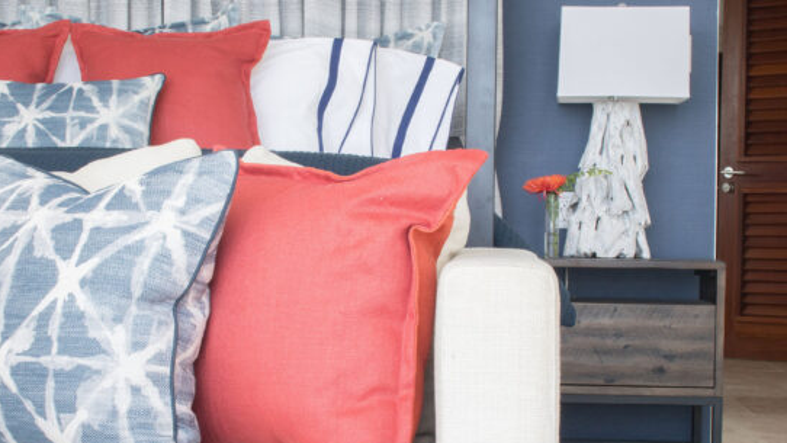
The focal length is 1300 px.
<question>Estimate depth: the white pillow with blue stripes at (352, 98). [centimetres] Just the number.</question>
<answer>317.4</answer>
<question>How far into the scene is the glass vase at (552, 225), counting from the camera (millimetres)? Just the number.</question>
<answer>3812</answer>
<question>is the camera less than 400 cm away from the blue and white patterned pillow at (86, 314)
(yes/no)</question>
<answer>yes</answer>
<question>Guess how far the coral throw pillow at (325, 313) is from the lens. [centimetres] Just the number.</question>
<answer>200.8</answer>
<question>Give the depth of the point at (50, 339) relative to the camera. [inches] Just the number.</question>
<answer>79.4</answer>
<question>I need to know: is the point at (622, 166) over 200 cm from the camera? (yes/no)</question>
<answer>yes</answer>
